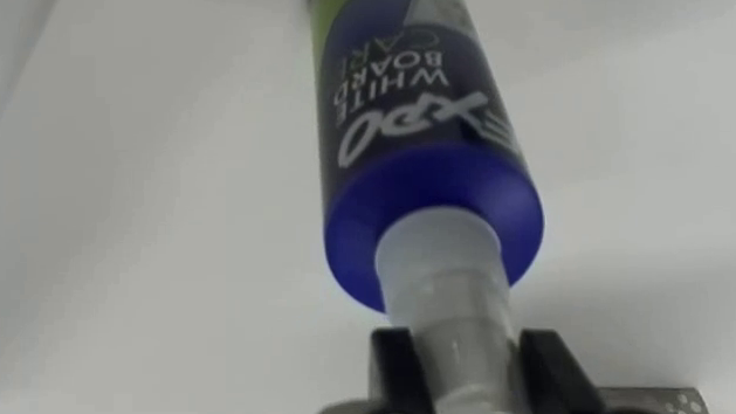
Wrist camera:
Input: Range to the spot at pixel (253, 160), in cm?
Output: The camera is 33.4 centimetres from the spot at pixel (253, 160).
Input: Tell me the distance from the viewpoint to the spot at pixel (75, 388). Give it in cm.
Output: 39.9 centimetres, roughly.
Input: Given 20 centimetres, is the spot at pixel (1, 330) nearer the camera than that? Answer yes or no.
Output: no
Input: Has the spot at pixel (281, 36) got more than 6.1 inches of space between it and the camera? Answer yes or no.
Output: yes
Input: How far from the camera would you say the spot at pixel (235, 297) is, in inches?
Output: Depth: 14.7 inches.
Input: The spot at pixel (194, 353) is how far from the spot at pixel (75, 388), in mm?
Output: Somewhere around 63 millimetres.
